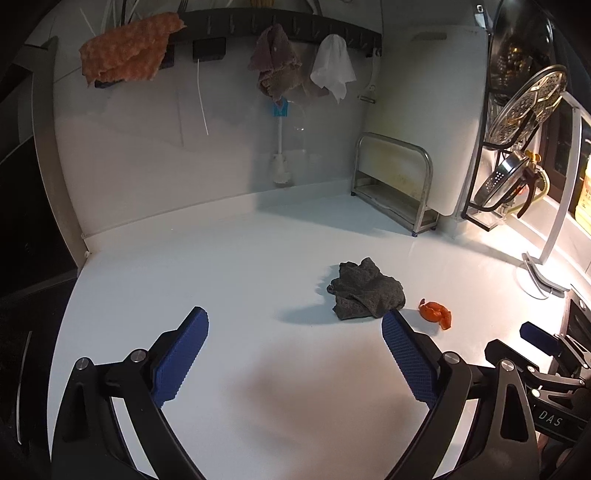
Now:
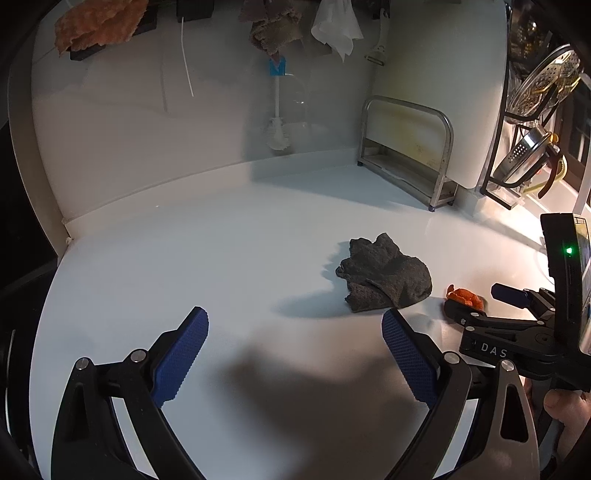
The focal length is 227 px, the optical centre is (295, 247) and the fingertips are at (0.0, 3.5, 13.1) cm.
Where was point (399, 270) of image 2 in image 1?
[376, 287]
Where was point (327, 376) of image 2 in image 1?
[320, 377]
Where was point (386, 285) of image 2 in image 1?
[365, 298]
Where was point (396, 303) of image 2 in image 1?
[374, 313]
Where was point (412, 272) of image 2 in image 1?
[387, 288]
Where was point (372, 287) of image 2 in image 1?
[354, 300]
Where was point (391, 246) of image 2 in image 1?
[373, 268]
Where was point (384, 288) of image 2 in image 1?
[363, 301]
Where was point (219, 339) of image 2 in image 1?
[221, 342]
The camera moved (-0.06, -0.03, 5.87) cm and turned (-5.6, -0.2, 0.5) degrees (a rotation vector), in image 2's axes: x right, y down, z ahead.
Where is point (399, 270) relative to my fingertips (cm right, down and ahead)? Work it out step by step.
Same point in image 1: (376, 287)
Lens distortion: too large to triangulate
Estimated depth: about 19.4 cm
Right of the camera: about 9.6 cm
Down from the camera: about 2.1 cm
Offset = (right, down, depth) - fingertips = (9.6, 2.1, 19.4) - (0.0, 3.5, 13.1) = (9.6, -1.4, 6.3) cm
Between the fingers? no
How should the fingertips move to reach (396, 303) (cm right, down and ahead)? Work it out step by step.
Same point in image 1: (374, 313)
Lens distortion: too large to triangulate
Estimated depth: about 18.5 cm
Right of the camera: about 9.1 cm
Down from the camera: about 5.1 cm
Offset = (right, down, depth) - fingertips = (9.1, 5.1, 18.5) - (0.0, 3.5, 13.1) = (9.1, 1.6, 5.4) cm
Between the fingers? no
